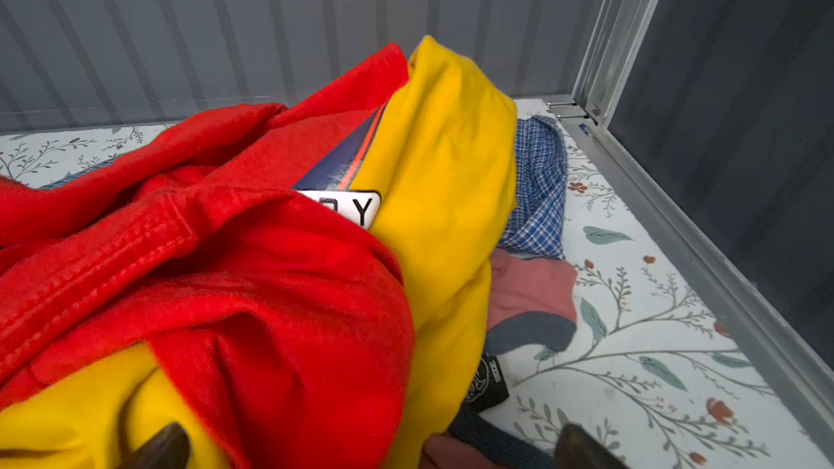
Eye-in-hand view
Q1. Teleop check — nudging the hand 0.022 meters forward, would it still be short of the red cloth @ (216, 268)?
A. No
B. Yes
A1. B

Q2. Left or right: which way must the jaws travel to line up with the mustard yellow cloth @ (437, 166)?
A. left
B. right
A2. B

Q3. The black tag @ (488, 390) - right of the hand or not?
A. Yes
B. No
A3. A

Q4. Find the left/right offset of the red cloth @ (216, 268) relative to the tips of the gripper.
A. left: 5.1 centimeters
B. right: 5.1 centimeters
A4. A

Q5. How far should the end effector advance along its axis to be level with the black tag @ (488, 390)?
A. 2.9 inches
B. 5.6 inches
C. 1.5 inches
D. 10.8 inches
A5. A

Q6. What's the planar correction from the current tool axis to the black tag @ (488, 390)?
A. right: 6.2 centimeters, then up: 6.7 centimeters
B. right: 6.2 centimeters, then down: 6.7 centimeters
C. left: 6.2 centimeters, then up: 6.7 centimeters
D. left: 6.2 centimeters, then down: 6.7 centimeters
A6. B

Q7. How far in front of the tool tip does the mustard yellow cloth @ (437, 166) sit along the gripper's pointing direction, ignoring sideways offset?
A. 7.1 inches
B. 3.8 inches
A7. B

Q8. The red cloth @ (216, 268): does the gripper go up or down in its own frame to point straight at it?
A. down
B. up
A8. B

